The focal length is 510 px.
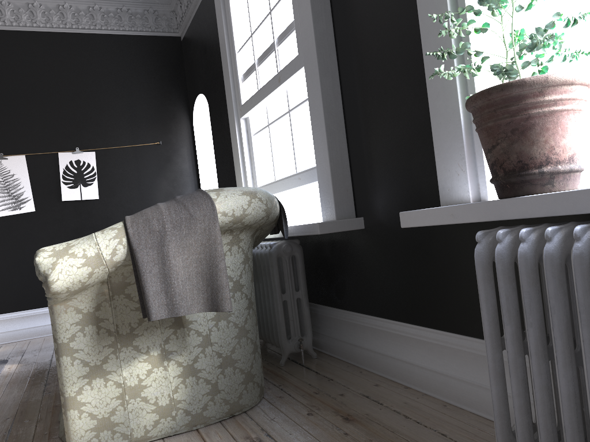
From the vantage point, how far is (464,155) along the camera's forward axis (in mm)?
1970

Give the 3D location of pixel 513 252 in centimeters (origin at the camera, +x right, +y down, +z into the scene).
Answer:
(66, 7, 154)

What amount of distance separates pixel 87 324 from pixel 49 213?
165 inches

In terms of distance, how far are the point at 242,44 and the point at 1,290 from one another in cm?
388

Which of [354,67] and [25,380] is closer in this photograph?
[354,67]

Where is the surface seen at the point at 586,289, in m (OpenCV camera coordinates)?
(0.74, 0.15, 1.29)

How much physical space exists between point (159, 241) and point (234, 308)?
1.98 ft

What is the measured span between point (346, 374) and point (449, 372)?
0.78 metres

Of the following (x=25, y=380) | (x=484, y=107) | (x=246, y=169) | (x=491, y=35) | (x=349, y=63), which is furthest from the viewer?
(x=246, y=169)

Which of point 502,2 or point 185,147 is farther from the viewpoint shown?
point 185,147

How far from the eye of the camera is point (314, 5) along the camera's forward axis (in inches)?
118

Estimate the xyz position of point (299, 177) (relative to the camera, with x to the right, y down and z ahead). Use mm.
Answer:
(34, -377, 3584)

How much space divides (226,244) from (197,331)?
0.44m

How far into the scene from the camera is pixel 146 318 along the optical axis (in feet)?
7.66

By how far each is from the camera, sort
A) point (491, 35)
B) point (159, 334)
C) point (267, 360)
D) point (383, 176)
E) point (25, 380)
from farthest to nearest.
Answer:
point (25, 380)
point (267, 360)
point (383, 176)
point (159, 334)
point (491, 35)

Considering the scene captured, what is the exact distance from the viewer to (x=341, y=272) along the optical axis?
329 cm

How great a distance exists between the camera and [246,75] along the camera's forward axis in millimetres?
4270

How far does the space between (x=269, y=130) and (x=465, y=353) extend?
243 centimetres

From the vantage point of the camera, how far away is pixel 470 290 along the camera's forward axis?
222 cm

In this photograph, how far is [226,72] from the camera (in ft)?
15.0

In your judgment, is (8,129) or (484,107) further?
(8,129)

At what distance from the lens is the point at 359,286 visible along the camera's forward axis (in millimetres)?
3108

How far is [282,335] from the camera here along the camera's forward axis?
336 cm
